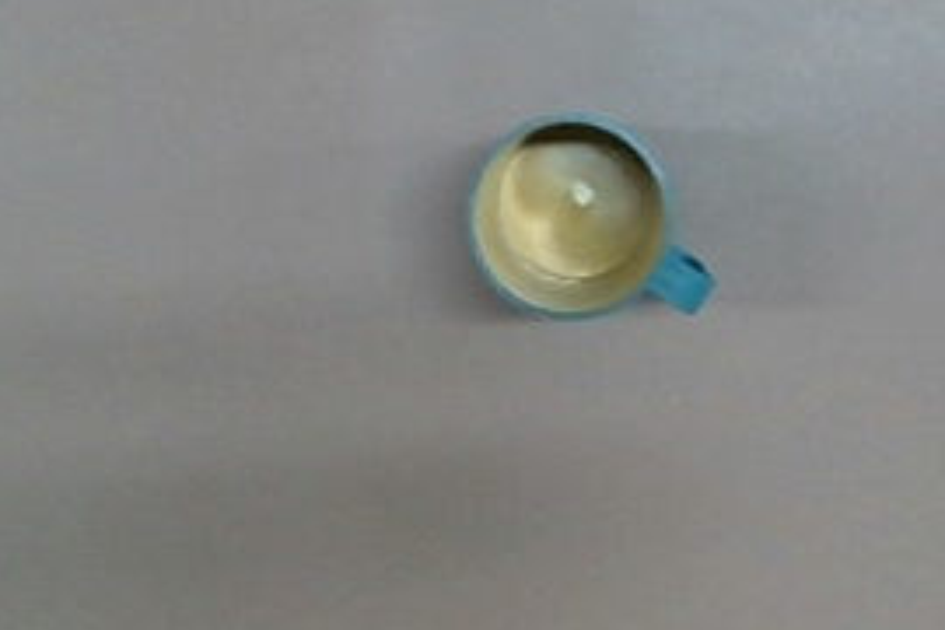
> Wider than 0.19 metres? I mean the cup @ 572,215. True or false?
false
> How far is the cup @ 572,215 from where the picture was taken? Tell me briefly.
About 0.624 metres from the camera.
